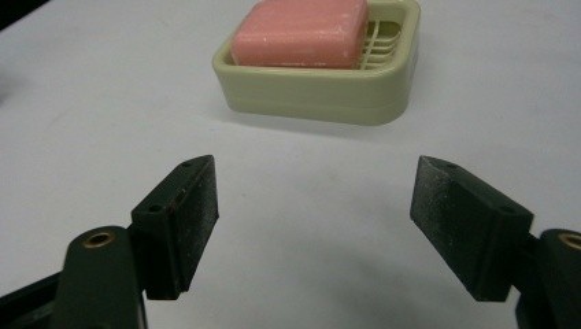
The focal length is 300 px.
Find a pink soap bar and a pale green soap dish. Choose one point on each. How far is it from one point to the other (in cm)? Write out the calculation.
Pink soap bar: pixel (295, 33), depth ~ 16.4 cm
Pale green soap dish: pixel (358, 96), depth ~ 15.8 cm
Offset in the image plane ~ 4.9 cm
Depth offset = 16.4 - 15.8 = 0.6 cm
Distance = sqrt(offset in the image plane**2 + depth offset**2) = sqrt(4.9**2 + 0.6**2) = 4.9 cm
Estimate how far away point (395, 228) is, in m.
0.13
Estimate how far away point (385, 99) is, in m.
0.16
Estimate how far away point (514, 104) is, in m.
0.16
